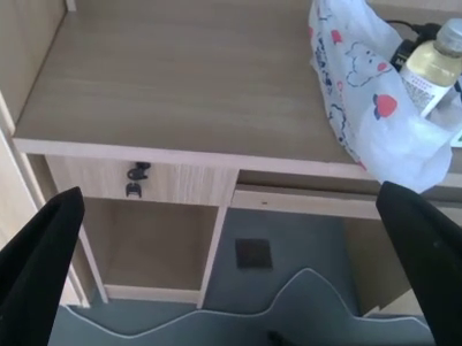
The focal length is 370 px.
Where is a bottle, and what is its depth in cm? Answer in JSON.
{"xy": [432, 68], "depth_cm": 43.6}
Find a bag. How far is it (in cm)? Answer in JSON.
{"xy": [394, 141], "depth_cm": 42.4}
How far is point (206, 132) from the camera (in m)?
0.518
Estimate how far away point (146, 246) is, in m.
1.024
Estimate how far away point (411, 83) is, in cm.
45.3
